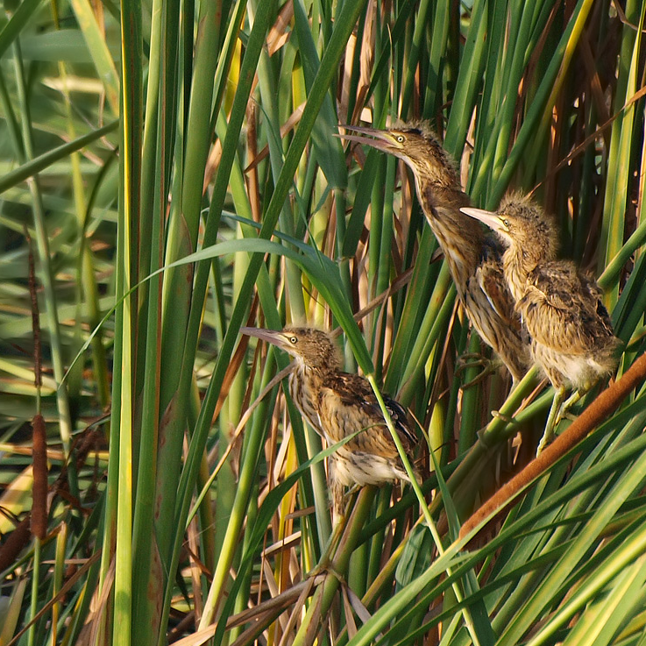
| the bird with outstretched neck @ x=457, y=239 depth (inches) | 46.5 |
